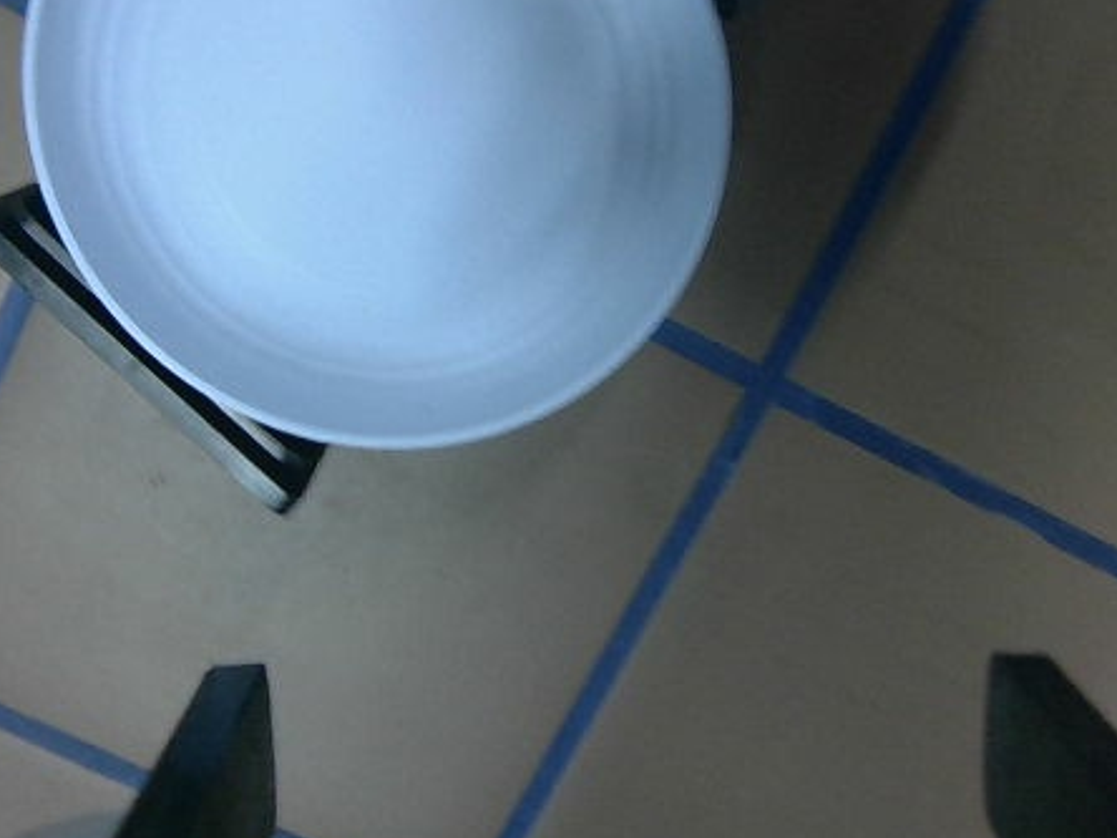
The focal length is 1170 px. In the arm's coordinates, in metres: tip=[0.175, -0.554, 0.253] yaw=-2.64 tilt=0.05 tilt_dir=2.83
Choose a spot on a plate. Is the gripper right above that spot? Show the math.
Plate: at (381, 79)
Where the gripper would land: (552, 360)
Gap right in the image ~ -0.050 m
Gap up in the image ~ 0.086 m
Image right, in the arm's axes = (cos(yaw), sin(yaw)) = (cos(-2.64), sin(-2.64)) = (-0.877, -0.481)
Image up, in the arm's axes = (-sin(yaw), cos(yaw)) = (0.481, -0.877)
Move = gap right * image right + gap up * image up = -0.050 * (-0.877, -0.481) + 0.086 * (0.481, -0.877) = (0.085, -0.051) m
Target = tip + move = (0.175, -0.554) + (0.085, -0.051) = (0.260, -0.605) m
Length of the move = sqrt(0.085**2 + (-0.051)**2) = 0.099 m
Lined up (within 0.02 m)? 0.099 >= 0.02, so no
